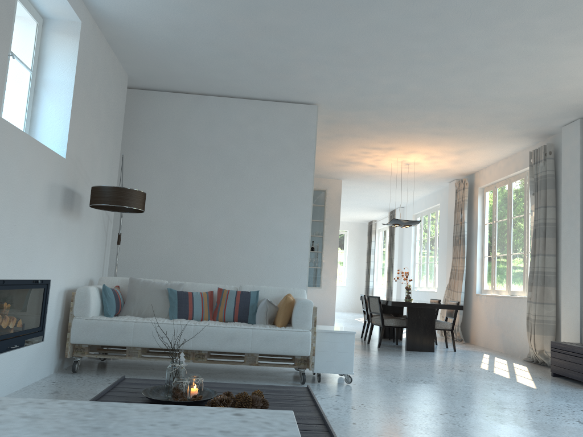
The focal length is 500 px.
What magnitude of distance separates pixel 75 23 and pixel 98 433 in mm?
4453

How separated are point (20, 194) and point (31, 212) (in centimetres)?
22

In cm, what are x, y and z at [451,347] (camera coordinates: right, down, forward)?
(270, 206, 849)

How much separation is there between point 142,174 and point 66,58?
6.76ft

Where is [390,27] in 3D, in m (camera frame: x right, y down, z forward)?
(0.88, -1.77, 4.51)

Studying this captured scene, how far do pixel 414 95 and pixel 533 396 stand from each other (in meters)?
3.52

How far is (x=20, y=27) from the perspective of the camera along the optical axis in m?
3.99

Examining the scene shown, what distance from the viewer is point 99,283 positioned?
510 centimetres

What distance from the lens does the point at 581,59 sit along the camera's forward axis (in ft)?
16.0

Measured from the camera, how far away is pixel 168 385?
9.46 feet

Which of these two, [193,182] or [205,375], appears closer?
[205,375]

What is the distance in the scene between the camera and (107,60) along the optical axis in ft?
17.1

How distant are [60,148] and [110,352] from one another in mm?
1937

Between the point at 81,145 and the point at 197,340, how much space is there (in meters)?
2.07

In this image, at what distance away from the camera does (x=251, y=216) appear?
631 cm

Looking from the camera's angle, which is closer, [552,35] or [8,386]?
[8,386]

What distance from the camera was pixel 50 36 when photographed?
4.38 meters

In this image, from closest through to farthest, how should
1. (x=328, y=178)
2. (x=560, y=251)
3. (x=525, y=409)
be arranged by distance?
(x=525, y=409) < (x=560, y=251) < (x=328, y=178)

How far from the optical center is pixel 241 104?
254 inches

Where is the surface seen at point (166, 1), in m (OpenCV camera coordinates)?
(-1.07, -1.91, 4.33)

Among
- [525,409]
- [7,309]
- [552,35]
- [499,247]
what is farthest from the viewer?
[499,247]

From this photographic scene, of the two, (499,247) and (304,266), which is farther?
(499,247)

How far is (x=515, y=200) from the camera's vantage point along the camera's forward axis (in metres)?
8.34
